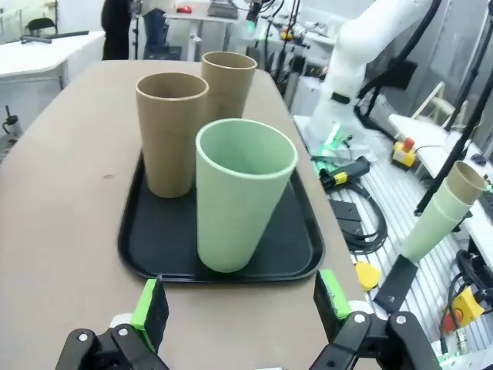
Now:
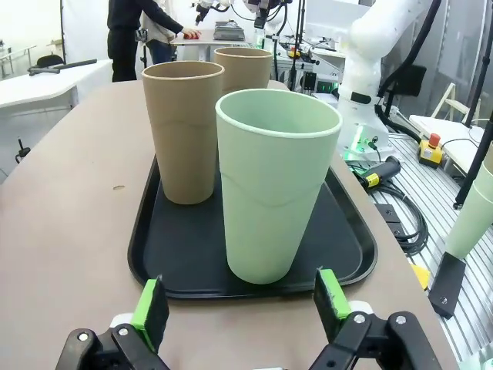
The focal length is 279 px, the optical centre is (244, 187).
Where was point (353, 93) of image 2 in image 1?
[334, 93]
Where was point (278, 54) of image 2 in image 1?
[270, 35]
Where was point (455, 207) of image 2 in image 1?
[415, 214]
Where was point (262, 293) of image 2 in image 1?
[224, 281]
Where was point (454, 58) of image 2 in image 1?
[447, 59]
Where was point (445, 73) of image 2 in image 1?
[437, 70]
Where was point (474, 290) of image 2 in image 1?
[422, 292]
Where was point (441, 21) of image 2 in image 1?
[439, 21]
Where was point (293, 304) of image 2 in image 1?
[249, 292]
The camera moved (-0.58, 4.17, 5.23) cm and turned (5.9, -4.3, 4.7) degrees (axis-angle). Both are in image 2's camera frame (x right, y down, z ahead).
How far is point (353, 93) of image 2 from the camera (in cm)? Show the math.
In image 1: (334, 93)
Lens distortion: too large to triangulate
Depth by eye ≈ 69.6 cm
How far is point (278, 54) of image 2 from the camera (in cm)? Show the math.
In image 1: (270, 35)
Lens distortion: too large to triangulate
Depth by eye ≈ 217.8 cm
